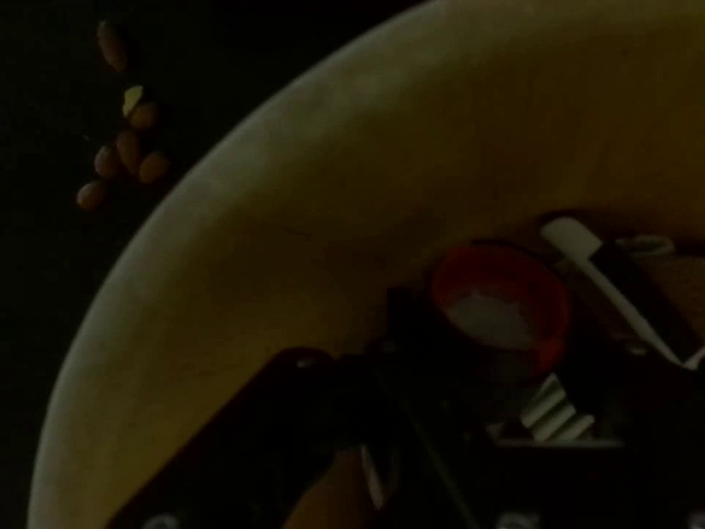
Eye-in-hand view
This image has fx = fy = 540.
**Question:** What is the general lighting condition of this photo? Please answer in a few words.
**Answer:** Very dim

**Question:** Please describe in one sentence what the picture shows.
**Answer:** A dimly lit view shows part of a large, rounded, yellowish-brown container holding a red-rimmed round object and other items, with several almond-like brown objects on the dark surface outside it and a dark gripper in the foreground.

**Question:** whether point (427,245) is farther from the viewer than the spot at (493,316)
**Answer:** yes

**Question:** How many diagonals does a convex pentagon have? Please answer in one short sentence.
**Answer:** A convex pentagon has five diagonals.

**Question:** Give me the depth of point (98,370). Use mm.
**Answer:** 118 mm

**Question:** From where this photo was taken, how far away is point (37,116)? Use mm.
**Answer:** 268 mm

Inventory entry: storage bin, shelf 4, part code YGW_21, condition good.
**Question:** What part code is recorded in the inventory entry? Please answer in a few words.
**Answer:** YGW_21

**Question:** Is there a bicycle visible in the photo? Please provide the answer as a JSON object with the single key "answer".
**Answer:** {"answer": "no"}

**Question:** what's the real distance point (551,437) to point (489,314)
Use mm.
**Answer:** 62 mm

